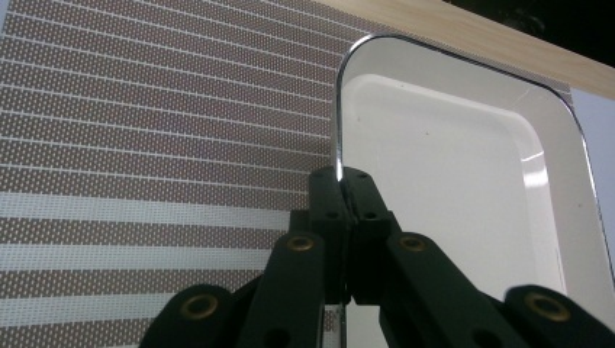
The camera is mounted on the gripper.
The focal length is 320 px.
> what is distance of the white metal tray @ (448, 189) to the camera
18 cm
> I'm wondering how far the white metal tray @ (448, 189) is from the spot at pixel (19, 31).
24 cm
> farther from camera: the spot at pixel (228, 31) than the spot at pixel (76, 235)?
yes
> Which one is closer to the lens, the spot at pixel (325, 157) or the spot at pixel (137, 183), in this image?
the spot at pixel (137, 183)
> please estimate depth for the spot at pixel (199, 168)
17 cm
